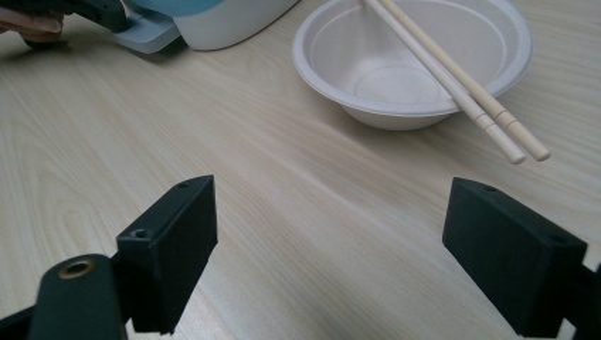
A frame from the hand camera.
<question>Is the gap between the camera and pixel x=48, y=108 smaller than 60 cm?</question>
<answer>yep</answer>
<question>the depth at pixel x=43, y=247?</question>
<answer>18.4 cm</answer>
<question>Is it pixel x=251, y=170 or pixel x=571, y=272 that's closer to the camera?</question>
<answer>pixel x=571, y=272</answer>
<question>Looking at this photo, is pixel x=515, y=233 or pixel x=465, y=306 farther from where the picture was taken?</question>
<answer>pixel x=465, y=306</answer>
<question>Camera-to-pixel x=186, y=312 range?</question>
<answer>14.9 cm</answer>
